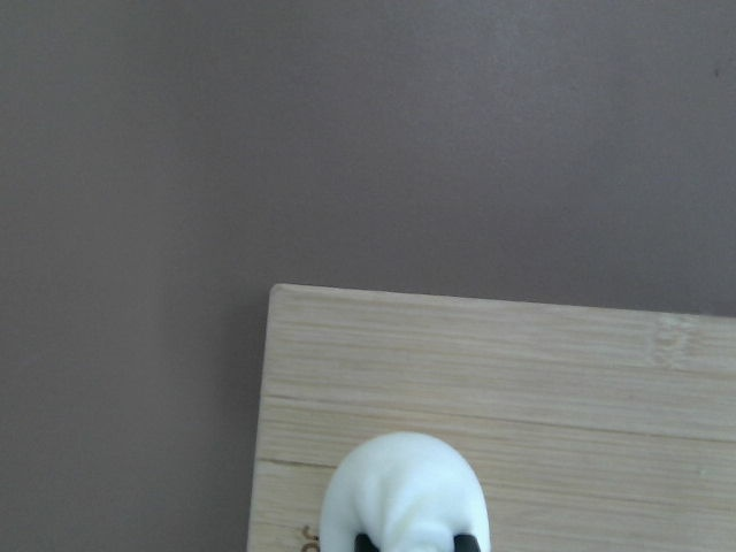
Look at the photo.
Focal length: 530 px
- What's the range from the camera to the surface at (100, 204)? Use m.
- 0.23 meters
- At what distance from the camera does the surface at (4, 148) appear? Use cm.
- 23 centimeters
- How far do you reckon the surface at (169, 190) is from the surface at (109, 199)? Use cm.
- 3 centimeters
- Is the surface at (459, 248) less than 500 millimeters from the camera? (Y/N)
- Y
